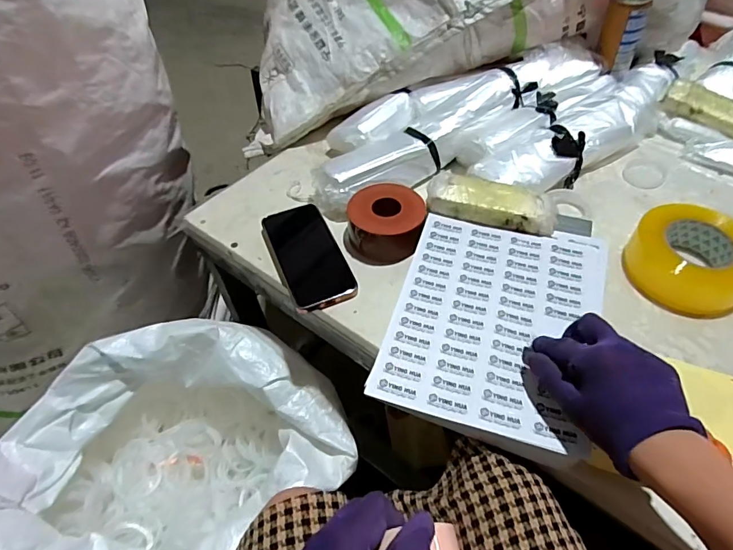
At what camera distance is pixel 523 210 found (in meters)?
0.540

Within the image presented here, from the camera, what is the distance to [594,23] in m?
0.772

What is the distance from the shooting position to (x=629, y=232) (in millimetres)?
578

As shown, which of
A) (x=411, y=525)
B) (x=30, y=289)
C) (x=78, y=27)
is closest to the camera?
(x=411, y=525)

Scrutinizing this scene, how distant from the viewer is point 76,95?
582 millimetres

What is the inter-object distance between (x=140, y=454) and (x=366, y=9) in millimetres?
761

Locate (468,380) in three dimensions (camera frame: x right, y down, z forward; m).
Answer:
(0.098, 0.101, 0.428)

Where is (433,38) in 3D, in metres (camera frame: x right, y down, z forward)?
(0.106, -0.367, 0.705)

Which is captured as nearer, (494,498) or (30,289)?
(494,498)

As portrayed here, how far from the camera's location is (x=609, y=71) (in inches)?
30.32

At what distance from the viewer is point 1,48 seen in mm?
494

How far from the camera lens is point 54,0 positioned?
0.528m

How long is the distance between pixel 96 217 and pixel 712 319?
0.826 metres

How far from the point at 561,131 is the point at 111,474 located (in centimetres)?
80.9

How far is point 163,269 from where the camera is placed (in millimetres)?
840

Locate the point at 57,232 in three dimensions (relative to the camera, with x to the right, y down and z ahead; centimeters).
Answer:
(-42.8, -5.9, 65.2)

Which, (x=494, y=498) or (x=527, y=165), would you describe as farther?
(x=527, y=165)

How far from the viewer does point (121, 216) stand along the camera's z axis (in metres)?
0.721

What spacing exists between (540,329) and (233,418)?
0.505m

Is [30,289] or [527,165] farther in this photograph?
[30,289]

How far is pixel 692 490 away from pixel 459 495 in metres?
0.180

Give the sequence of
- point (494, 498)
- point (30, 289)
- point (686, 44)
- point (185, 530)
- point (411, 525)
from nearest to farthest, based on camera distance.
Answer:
point (411, 525) → point (494, 498) → point (185, 530) → point (30, 289) → point (686, 44)

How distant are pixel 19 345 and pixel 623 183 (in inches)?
37.55
